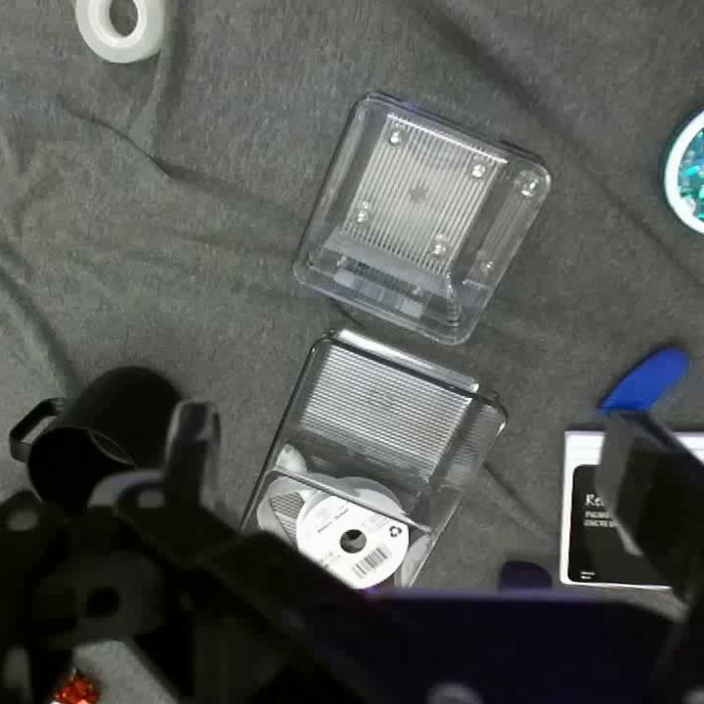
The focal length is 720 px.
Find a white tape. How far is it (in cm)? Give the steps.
Location: (117, 49)
Opposite edges: (79, 31), (164, 31)
Span in pixels = 164 − 79 = 85 px
Actual span ≈ 5.4 cm
Distance = focal length × actual span ÷ span in pixels = 720 × 5.4 ÷ 85 = 45.7 cm
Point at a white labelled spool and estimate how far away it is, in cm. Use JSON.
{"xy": [330, 533], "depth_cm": 55.2}
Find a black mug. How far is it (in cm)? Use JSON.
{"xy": [127, 400], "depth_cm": 49.9}
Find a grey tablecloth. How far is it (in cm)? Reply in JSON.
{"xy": [204, 236], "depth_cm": 49.3}
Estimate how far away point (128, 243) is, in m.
0.508
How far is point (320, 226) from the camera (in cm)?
44.9
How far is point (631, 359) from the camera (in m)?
0.465
